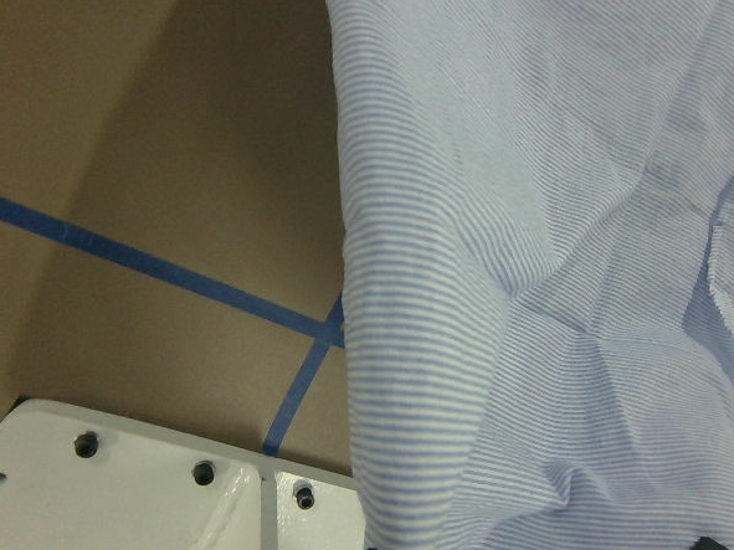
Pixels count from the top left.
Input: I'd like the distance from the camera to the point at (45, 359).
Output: 26.5 centimeters
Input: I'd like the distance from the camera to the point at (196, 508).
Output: 29.4 centimeters
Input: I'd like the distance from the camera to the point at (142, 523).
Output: 28.5 centimeters
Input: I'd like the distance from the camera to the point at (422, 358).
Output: 15.1 centimeters
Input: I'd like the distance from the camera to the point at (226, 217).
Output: 27.3 centimeters
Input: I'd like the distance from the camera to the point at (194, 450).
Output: 28.9 centimeters
